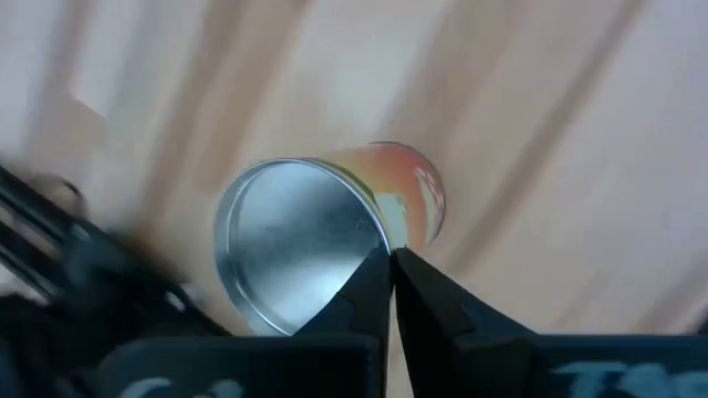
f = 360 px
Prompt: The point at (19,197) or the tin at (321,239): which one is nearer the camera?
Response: The tin at (321,239).

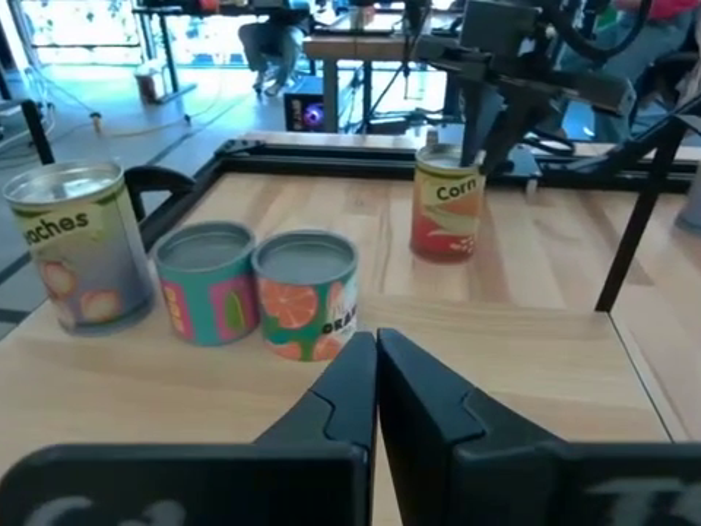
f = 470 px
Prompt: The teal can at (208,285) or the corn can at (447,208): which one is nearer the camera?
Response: The teal can.

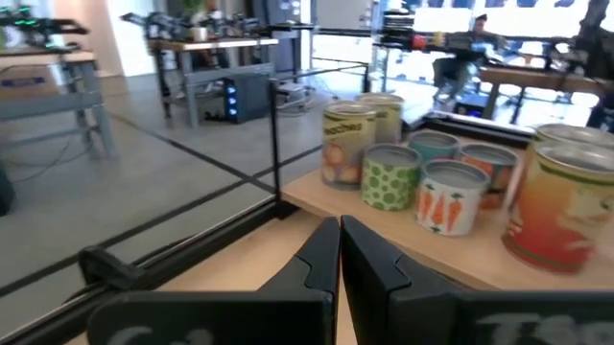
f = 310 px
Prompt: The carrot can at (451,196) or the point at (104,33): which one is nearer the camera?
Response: The carrot can at (451,196).

